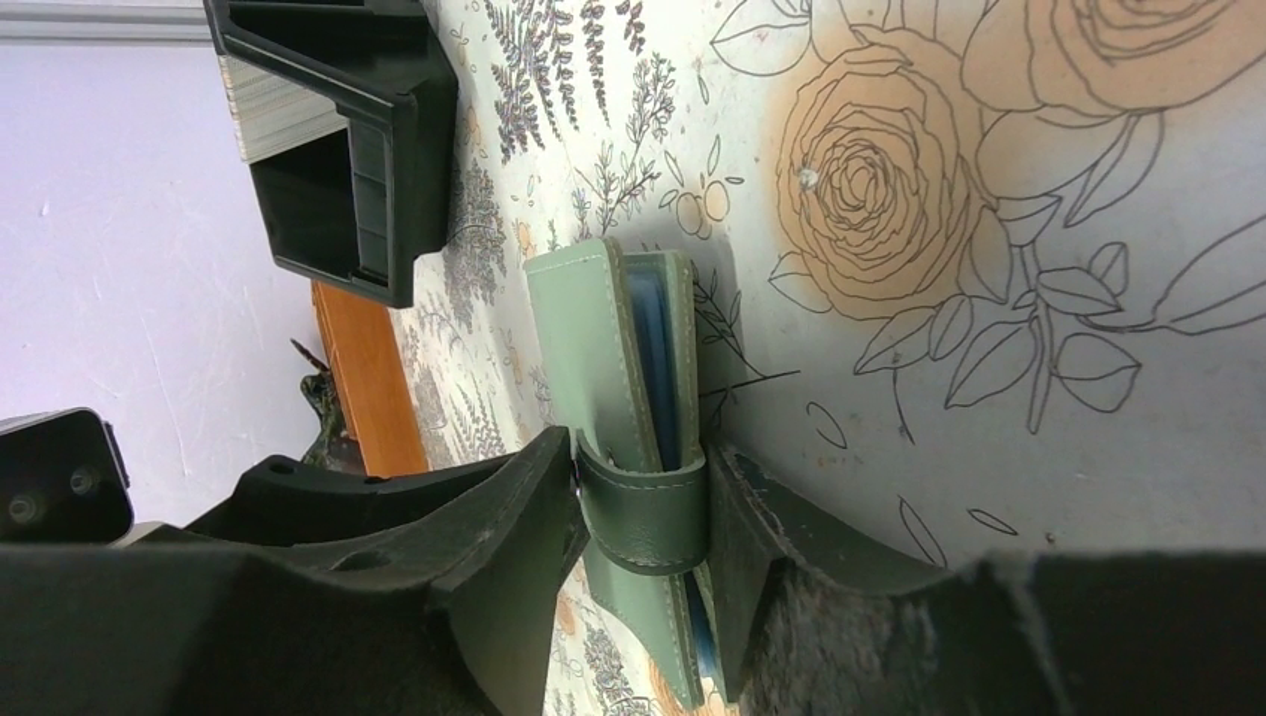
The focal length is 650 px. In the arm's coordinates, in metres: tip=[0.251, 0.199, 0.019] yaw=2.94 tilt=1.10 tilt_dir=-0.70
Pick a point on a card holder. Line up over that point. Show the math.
Card holder: at (597, 343)
Spot straight below the gripper: (635, 444)
Gap right in the image ~ -0.012 m
Gap up in the image ~ 0.022 m
Image right, in the arm's axes = (cos(yaw), sin(yaw)) = (cos(2.94), sin(2.94)) = (-0.980, 0.200)
Image up, in the arm's axes = (-sin(yaw), cos(yaw)) = (-0.200, -0.980)
Move = gap right * image right + gap up * image up = -0.012 * (-0.980, 0.200) + 0.022 * (-0.200, -0.980) = (0.007, -0.024) m
New position = tip + move = (0.251, 0.199) + (0.007, -0.024) = (0.258, 0.175) m
Distance to move = sqrt(0.007**2 + (-0.024)**2) = 0.025 m
Lined up to begin with (within 0.02 m)? 0.025 >= 0.02, so no
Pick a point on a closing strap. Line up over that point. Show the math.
Closing strap: at (642, 522)
Spot straight below the gripper: (635, 444)
Gap right in the image ~ 0.013 m
Gap up in the image ~ -0.011 m
Image right, in the arm's axes = (cos(yaw), sin(yaw)) = (cos(2.94), sin(2.94)) = (-0.980, 0.200)
Image up, in the arm's axes = (-sin(yaw), cos(yaw)) = (-0.200, -0.980)
Move = gap right * image right + gap up * image up = 0.013 * (-0.980, 0.200) + (-0.011) * (-0.200, -0.980) = (-0.011, 0.013) m
New position = tip + move = (0.251, 0.199) + (-0.011, 0.013) = (0.240, 0.212) m
Distance to move = sqrt((-0.011)**2 + 0.013**2) = 0.017 m
Lined up to begin with (within 0.02 m)? 0.017 < 0.02, so yes
